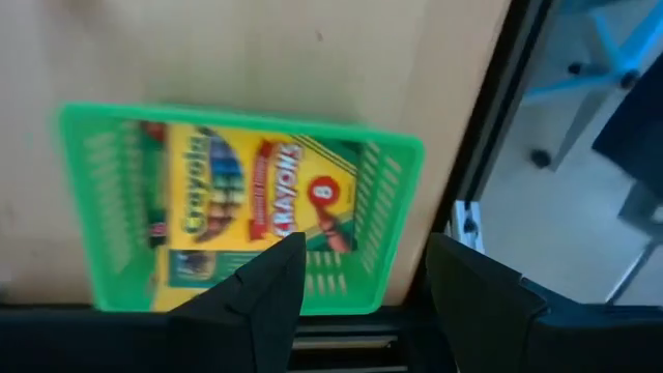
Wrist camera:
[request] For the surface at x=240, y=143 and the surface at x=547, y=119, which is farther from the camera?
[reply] The surface at x=547, y=119
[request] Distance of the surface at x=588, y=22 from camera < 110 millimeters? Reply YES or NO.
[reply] NO
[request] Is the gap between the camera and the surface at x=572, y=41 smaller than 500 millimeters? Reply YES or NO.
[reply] YES
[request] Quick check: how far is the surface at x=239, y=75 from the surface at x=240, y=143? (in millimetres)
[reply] 40 millimeters
